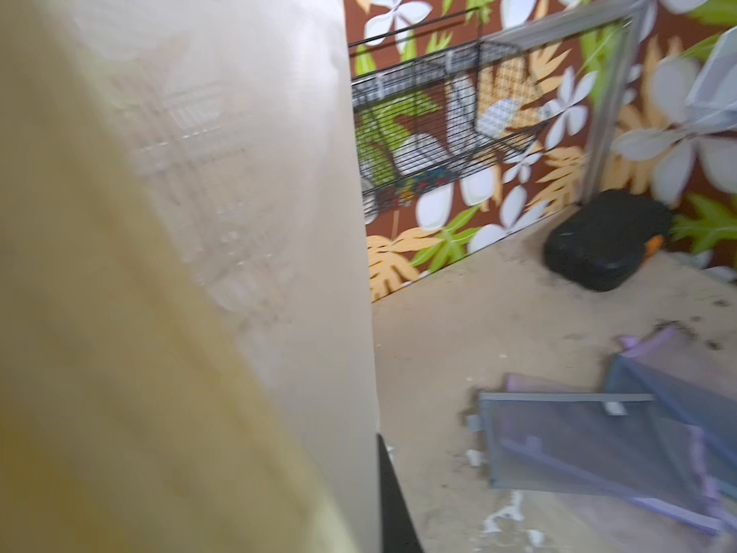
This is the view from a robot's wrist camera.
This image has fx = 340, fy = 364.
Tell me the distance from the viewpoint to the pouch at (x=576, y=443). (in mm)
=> 459mm.
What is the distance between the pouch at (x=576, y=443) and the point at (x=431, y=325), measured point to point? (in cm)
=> 26.9cm.
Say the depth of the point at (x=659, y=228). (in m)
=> 0.639m.
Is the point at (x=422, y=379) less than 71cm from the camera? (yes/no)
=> Yes.
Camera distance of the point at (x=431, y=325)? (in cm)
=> 64.0cm.
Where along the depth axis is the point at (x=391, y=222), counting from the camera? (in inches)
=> 25.3in.
